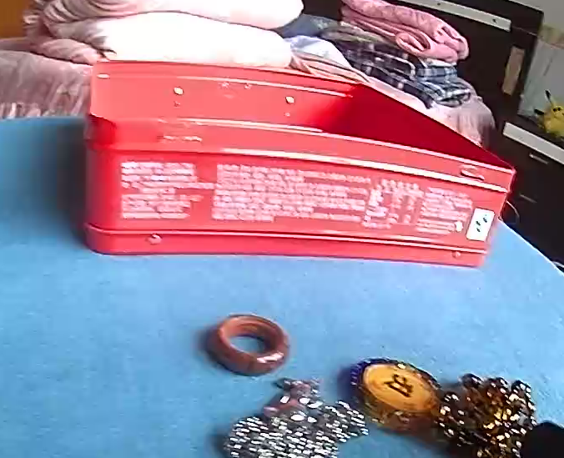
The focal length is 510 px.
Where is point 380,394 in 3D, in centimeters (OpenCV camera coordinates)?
(3.6, 5.7, 17.4)

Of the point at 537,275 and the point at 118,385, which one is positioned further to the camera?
the point at 537,275

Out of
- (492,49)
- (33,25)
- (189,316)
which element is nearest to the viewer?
(189,316)

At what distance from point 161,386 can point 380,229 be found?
0.16 m

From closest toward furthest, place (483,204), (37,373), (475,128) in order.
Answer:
(37,373), (483,204), (475,128)

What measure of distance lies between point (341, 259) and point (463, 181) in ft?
0.28

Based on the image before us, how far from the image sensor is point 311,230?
0.27 meters

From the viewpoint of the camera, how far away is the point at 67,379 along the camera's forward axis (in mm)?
159

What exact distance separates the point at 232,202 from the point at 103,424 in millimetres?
132

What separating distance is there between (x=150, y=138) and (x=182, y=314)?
0.265 feet

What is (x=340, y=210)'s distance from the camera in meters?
0.27

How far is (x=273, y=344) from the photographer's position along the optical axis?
0.19 meters

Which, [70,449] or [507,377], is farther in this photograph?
[507,377]

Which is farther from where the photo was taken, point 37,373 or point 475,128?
point 475,128

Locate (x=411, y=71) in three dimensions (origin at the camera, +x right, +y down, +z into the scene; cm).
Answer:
(48.3, -59.9, 179.8)

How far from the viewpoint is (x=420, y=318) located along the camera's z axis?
24.2cm

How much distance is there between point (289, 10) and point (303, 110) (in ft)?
3.72

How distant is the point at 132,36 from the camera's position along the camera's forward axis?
3.745 feet

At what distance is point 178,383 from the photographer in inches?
6.61

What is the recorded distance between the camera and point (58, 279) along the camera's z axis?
21.4 cm

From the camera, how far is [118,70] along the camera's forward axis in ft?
1.34

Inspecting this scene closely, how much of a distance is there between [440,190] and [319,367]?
0.14 meters

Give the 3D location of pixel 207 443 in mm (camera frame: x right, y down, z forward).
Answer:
(-22, 65, 146)
